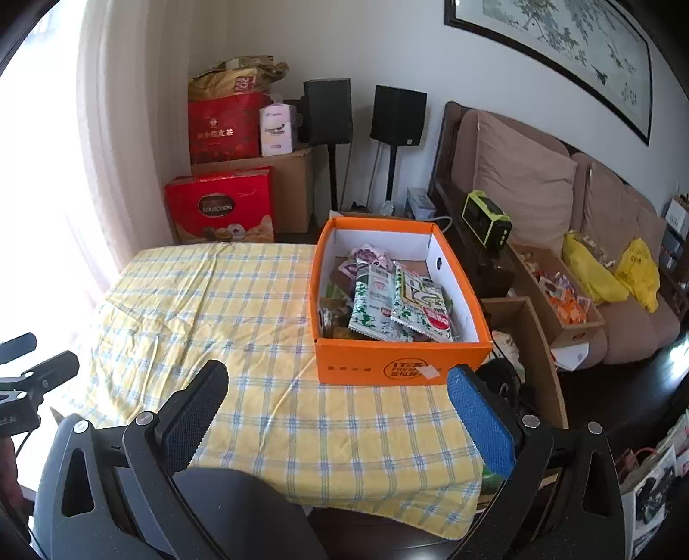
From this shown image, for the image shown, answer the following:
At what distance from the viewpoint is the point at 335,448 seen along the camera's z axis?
0.215m

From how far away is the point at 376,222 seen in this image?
404mm

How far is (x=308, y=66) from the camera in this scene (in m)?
0.758

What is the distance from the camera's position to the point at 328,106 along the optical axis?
673 mm

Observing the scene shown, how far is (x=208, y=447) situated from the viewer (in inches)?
7.89

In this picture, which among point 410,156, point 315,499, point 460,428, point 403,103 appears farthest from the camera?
point 410,156

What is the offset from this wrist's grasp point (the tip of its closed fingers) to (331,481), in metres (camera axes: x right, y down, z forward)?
(-0.007, 0.134, 0.057)

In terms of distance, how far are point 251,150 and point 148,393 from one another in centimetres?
69.4

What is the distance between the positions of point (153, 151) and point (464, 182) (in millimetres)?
1011

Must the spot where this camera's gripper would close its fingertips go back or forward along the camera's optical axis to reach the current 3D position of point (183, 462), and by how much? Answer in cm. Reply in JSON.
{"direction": "back", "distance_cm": 7.1}

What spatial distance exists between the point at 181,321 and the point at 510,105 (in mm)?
1372

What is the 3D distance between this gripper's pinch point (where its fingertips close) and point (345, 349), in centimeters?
9.7

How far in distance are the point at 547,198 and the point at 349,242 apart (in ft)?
2.830

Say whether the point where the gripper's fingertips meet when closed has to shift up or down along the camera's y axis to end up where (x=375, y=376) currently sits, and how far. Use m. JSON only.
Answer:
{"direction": "down", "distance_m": 0.054}

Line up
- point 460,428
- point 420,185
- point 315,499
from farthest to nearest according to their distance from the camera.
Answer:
point 420,185 > point 460,428 > point 315,499

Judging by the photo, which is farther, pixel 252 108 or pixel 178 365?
pixel 252 108

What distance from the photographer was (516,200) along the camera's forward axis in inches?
28.79

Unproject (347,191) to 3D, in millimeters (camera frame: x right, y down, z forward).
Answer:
(41, -412, 1104)

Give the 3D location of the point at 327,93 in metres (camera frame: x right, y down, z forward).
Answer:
(-0.032, -0.578, 0.642)

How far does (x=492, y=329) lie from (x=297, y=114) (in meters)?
0.903

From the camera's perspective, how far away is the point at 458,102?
2.702 feet

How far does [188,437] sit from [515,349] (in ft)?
1.930

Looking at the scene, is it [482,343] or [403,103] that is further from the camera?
[403,103]

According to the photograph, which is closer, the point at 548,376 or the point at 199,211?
the point at 548,376

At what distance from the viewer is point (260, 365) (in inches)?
11.19

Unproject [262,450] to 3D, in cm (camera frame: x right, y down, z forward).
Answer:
(-7.0, 15.3, 20.7)

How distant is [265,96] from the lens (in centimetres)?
61.5
